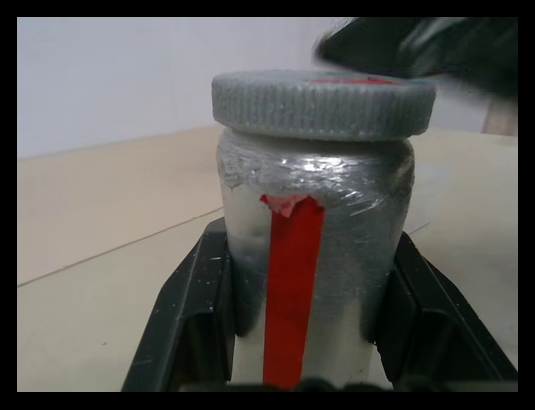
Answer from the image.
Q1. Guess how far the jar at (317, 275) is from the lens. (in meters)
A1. 0.062 m

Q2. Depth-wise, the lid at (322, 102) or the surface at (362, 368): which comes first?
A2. the lid at (322, 102)

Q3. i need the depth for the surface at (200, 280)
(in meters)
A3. 0.064 m

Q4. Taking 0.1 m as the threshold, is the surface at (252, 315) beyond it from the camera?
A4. no

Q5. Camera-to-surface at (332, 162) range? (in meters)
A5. 0.056 m

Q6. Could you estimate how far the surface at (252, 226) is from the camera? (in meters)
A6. 0.063 m

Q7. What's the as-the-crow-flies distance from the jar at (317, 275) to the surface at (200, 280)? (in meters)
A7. 0.024 m

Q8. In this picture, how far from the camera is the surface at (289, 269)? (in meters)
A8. 0.061 m

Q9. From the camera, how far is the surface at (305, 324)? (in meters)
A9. 0.065 m

